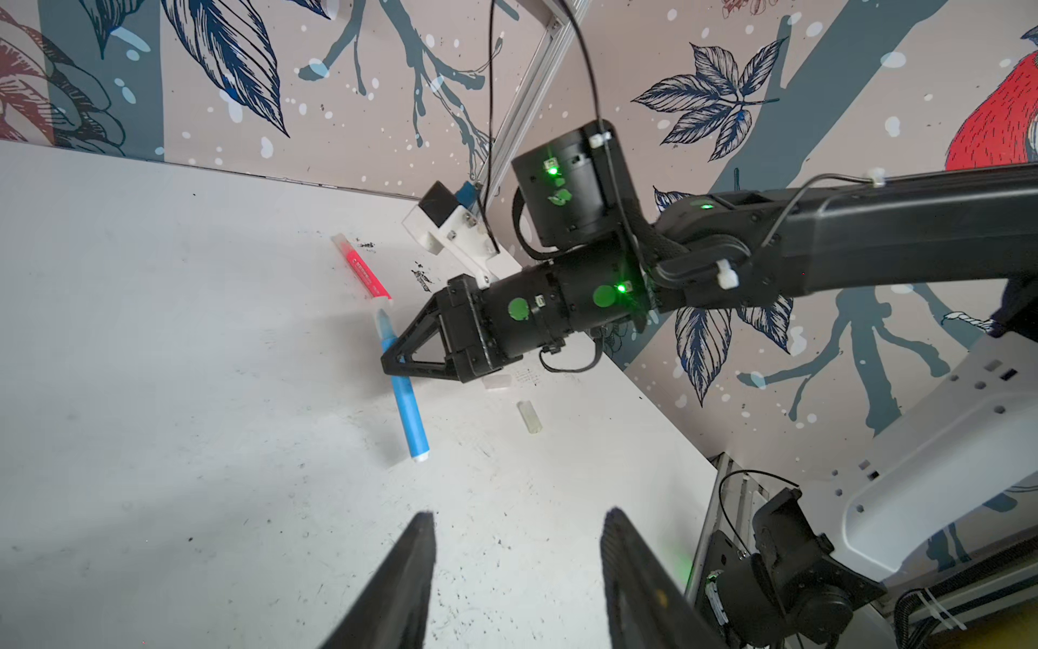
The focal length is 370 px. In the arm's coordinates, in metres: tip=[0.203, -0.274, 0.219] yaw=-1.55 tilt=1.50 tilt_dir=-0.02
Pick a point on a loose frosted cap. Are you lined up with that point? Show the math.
Loose frosted cap: at (529, 417)
Going straight down, the gripper lands: below the image
Error right in the image: about 0.134 m
Error up in the image: about 0.267 m
Image right, in the arm's axes = (cos(yaw), sin(yaw)) = (cos(-1.55), sin(-1.55)) = (0.021, -1.000)
Image up, in the arm's axes = (-sin(yaw), cos(yaw)) = (1.000, 0.021)
Move = error right * image right + error up * image up = 0.134 * (0.021, -1.000) + 0.267 * (1.000, 0.021) = (0.270, -0.128) m
New position = tip + move = (0.203, -0.274) + (0.270, -0.128) = (0.473, -0.402) m
Distance to move = sqrt(0.270^2 + (-0.128)^2) = 0.299 m
Lined up (within 0.02 m)? 0.299 >= 0.02, so no
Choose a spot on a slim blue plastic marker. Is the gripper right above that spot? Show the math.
Slim blue plastic marker: at (407, 410)
Going straight down, the gripper lands: below the image
Error right in the image: about -0.013 m
Error up in the image: about 0.170 m
Image right, in the arm's axes = (cos(yaw), sin(yaw)) = (cos(-1.55), sin(-1.55)) = (0.021, -1.000)
Image up, in the arm's axes = (-sin(yaw), cos(yaw)) = (1.000, 0.021)
Move = error right * image right + error up * image up = -0.013 * (0.021, -1.000) + 0.170 * (1.000, 0.021) = (0.170, 0.017) m
New position = tip + move = (0.203, -0.274) + (0.170, 0.017) = (0.373, -0.257) m
Distance to move = sqrt(0.170^2 + 0.017^2) = 0.171 m
Lined up (within 0.02 m)? 0.171 >= 0.02, so no
